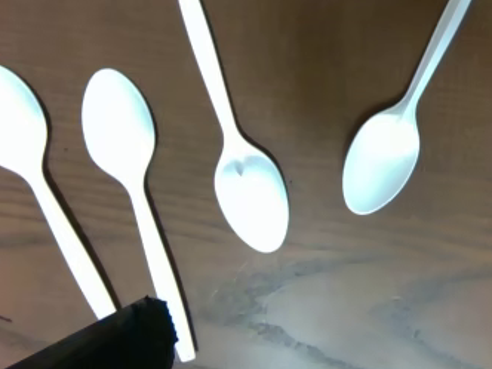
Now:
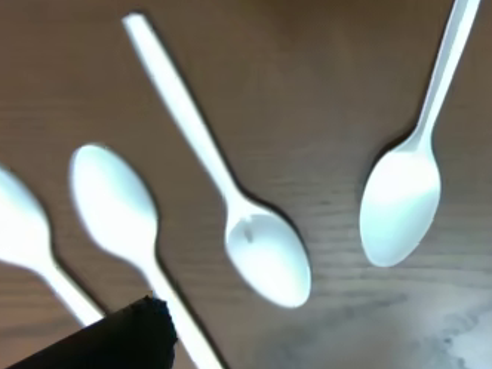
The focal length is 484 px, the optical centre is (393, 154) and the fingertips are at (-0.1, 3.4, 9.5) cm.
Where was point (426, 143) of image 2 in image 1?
[411, 111]
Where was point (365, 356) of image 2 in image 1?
[326, 314]
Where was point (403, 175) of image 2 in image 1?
[388, 137]
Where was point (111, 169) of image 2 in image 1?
[123, 95]
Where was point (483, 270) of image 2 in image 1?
[447, 240]
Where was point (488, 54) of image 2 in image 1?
[471, 48]
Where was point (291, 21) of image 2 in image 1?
out of view
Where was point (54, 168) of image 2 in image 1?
[69, 86]
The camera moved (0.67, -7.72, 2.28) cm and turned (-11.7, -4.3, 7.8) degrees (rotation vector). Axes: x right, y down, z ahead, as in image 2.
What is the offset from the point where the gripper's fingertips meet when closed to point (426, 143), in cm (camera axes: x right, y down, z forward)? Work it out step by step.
Match in image 1: (411, 111)
Lens distortion: small
Without the rotation = (411, 111) rotated by (11.7, 4.3, -7.8) degrees = (436, 3)
Disparity in y = 3 − 143 = -140 px
Pixels from centre = 3 − 154 = -151 px
Depth = (focal length × move down − pixels from centre × move ahead) / disparity = (484 × (-7.72) − (-151) × 2.28) / (-140) = (-3736.48 − (-344.28)) / (-140) = -3392.2 / (-140) = 24.2 cm
Right of the camera = (x − centre x) × depth / focal length = (426 − 393) × 24.2 / 484 = 1.7 cm
Down from the camera = (y − centre y) × depth / focal length = (143 − 154) × 24.2 / 484 = -0.5 cm
From the fingertips = (right, down, depth) − fingertips = (1.7, -0.5, 24.2) − (-0.1, 3.4, 9.5) = (1.8, -3.9, 14.7) cm
Between the fingers? no
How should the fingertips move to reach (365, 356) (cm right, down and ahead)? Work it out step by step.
Match in image 1: (326, 314)
Lens distortion: small
Without the rotation = (326, 314) rotated by (11.7, 4.3, -7.8) degrees = (380, 214)
Disparity in y = 214 − 356 = -142 px
Pixels from centre = 214 − 154 = 60 px
Depth = (focal length × move down − pixels from centre × move ahead) / disparity = (484 × (-7.72) − 60 × 2.28) / (-142) = (-3736.48 − 136.8) / (-142) = -3873.28 / (-142) = 27.3 cm
Right of the camera = (x − centre x) × depth / focal length = (365 − 393) × 27.3 / 484 = -1.6 cm
Down from the camera = (y − centre y) × depth / focal length = (356 − 154) × 27.3 / 484 = 11.4 cm
From the fingertips = (right, down, depth) − fingertips = (-1.6, 11.4, 27.3) − (-0.1, 3.4, 9.5) = (-1.5, 8.0, 17.8) cm
Between the fingers? no
